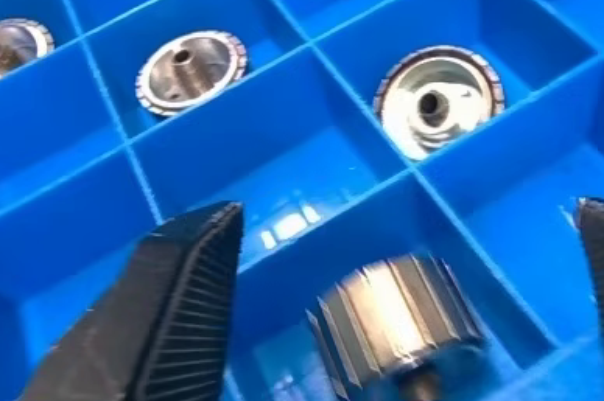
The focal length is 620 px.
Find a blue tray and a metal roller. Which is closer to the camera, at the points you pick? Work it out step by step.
Blue tray: pixel (600, 97), depth ≈ 15.9 cm
Metal roller: pixel (399, 336), depth ≈ 12.7 cm
Comparison: 12.7 < 15.9
Answer: metal roller
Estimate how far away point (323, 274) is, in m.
0.148
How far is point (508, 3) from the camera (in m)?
0.177
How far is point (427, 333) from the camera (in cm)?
12.7
